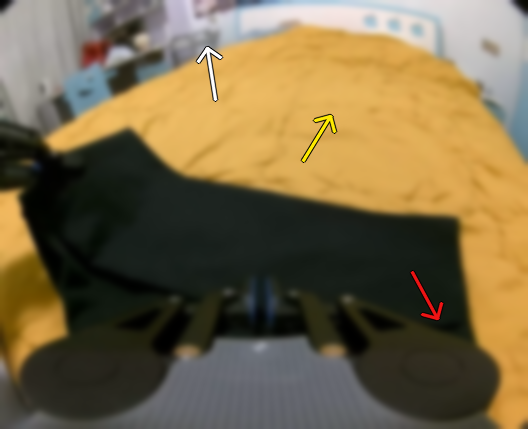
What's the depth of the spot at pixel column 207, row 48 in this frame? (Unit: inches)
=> 61.7 inches.
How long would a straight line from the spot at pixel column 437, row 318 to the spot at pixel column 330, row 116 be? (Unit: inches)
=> 17.2 inches.
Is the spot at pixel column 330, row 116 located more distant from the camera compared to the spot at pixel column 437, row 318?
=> Yes.
